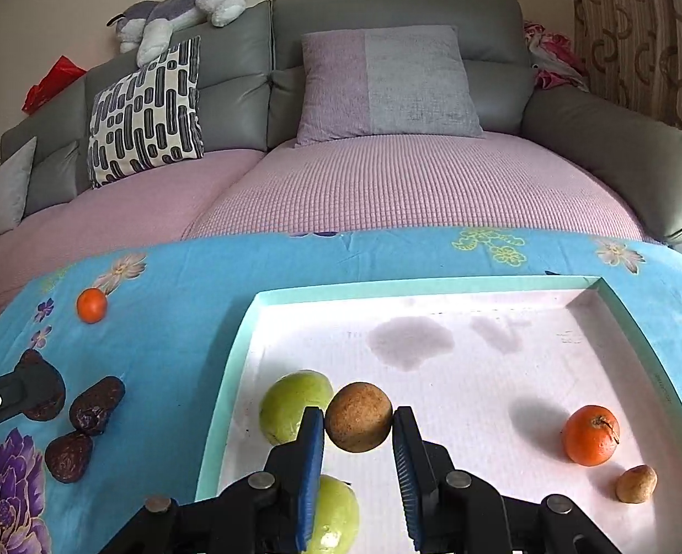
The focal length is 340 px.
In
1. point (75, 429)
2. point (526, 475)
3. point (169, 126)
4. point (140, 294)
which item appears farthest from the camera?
point (169, 126)

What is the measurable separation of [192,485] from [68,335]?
0.824ft

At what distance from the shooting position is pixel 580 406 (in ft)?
0.536

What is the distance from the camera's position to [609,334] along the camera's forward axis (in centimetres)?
20.1

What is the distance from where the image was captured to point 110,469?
161mm

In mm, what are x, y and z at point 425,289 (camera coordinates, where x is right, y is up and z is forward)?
(61, -8, 239)

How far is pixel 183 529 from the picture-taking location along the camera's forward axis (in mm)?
56

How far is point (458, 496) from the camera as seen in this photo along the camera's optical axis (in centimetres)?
6.4

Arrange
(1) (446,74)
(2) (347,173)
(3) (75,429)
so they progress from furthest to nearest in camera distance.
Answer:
1. (1) (446,74)
2. (2) (347,173)
3. (3) (75,429)

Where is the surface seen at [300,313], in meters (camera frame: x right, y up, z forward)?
(-0.030, -0.027, 0.250)

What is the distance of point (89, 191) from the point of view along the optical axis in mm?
752

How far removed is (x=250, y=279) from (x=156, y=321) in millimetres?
97

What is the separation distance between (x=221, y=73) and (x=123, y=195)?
0.485 metres

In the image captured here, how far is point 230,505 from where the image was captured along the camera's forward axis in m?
0.061

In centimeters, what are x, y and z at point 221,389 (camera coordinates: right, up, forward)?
(-6.9, -6.2, 17.7)

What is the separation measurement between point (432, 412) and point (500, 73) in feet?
3.074

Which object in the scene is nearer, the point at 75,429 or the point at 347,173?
the point at 75,429

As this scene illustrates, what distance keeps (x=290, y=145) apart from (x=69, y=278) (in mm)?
545

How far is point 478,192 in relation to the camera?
415mm

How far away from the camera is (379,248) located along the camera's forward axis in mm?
325

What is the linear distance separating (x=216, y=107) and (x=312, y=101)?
0.327 meters

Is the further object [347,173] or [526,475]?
[347,173]

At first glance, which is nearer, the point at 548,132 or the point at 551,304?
the point at 551,304
